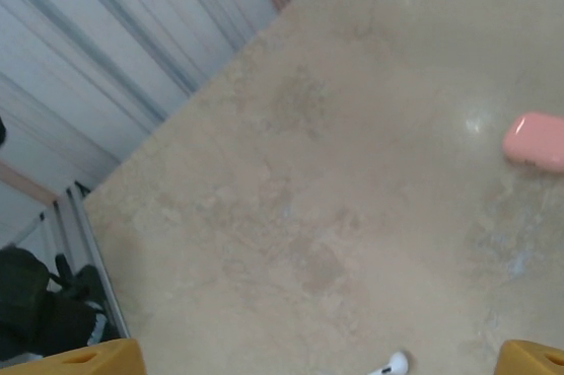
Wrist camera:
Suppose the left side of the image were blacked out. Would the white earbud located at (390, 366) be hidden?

No

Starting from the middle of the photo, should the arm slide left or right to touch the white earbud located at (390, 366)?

Right

